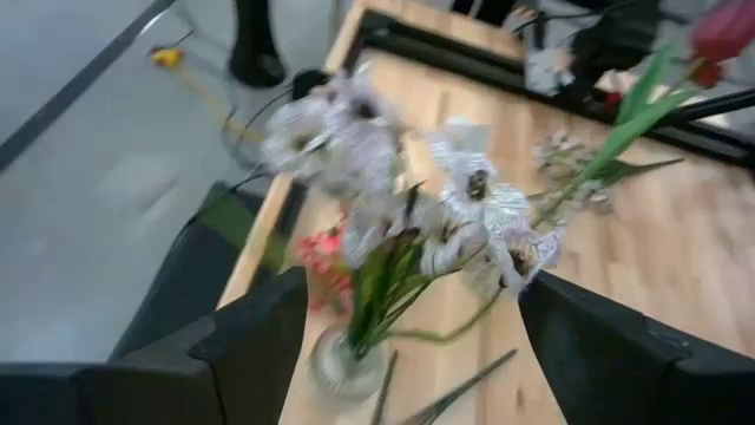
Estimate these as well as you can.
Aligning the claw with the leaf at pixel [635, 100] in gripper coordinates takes 0.185 m to the right and 0.039 m up.
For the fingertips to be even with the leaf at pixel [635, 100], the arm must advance 0.209 m.
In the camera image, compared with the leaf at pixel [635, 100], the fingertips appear lower.
